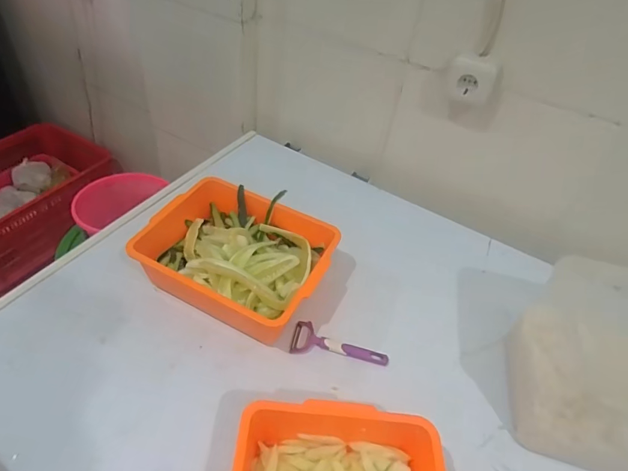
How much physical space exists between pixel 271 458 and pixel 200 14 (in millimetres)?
999

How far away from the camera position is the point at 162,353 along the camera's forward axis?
0.650 meters

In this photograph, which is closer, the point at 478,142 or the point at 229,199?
the point at 229,199

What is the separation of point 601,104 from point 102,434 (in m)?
0.988

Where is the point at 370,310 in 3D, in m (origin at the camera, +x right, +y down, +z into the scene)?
(0.100, 0.134, 0.752)

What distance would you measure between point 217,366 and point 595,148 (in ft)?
2.616

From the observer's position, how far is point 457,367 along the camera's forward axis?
0.687m

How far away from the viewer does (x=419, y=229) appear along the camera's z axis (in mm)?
952

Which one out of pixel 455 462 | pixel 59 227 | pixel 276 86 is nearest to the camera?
pixel 455 462

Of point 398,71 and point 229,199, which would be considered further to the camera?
point 398,71

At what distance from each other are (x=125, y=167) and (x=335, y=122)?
108.3 centimetres

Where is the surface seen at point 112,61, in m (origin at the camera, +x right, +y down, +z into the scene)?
(-0.721, -0.620, 1.441)

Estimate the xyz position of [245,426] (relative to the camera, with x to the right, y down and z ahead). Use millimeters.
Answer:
(-80, 224, 481)

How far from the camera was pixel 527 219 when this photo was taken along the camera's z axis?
93.3cm

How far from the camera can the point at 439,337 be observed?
0.724 metres

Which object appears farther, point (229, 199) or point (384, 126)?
point (384, 126)

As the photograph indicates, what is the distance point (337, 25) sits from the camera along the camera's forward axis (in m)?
0.932

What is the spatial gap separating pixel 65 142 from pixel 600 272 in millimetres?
1922

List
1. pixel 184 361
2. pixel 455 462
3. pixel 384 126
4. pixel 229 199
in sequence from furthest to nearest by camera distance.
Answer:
pixel 384 126, pixel 229 199, pixel 184 361, pixel 455 462

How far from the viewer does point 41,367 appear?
1.979 feet

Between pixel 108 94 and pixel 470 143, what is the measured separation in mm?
1320

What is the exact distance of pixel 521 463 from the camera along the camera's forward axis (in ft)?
1.941

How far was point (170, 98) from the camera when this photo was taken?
127.4 centimetres
